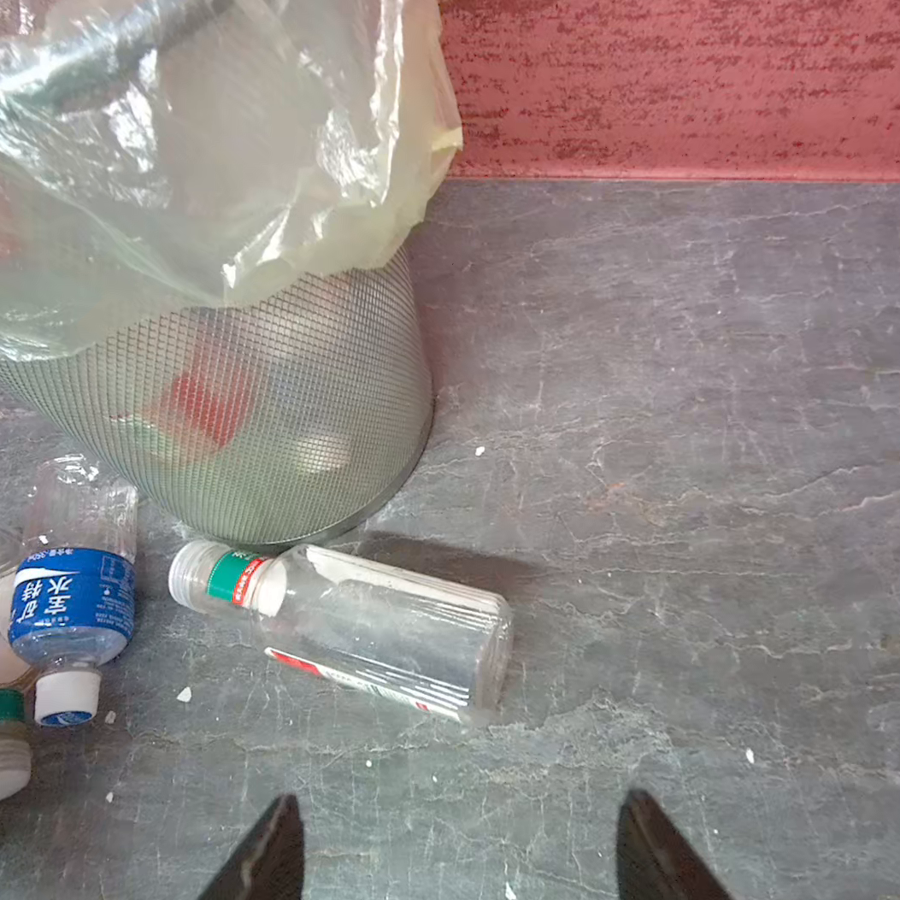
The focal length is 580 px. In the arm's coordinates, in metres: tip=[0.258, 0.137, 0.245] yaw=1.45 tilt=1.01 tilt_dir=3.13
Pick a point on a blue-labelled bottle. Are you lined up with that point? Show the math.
Blue-labelled bottle: at (77, 579)
Going straight down, the gripper lands at: (528, 851)
Offset right in the picture ≈ -0.250 m
Offset up in the picture ≈ 0.133 m
Picture right, in the arm's axes = (cos(yaw), sin(yaw)) = (cos(1.45), sin(1.45)) = (0.121, 0.993)
Picture up, in the arm's axes = (-sin(yaw), cos(yaw)) = (-0.993, 0.121)
Move = offset right * picture right + offset up * picture up = -0.250 * (0.121, 0.993) + 0.133 * (-0.993, 0.121) = (-0.162, -0.232) m
New position = tip + move = (0.258, 0.137) + (-0.162, -0.232) = (0.096, -0.095) m
Distance to move = sqrt((-0.162)^2 + (-0.232)^2) = 0.283 m
Lined up (within 0.02 m)? 0.283 >= 0.02, so no
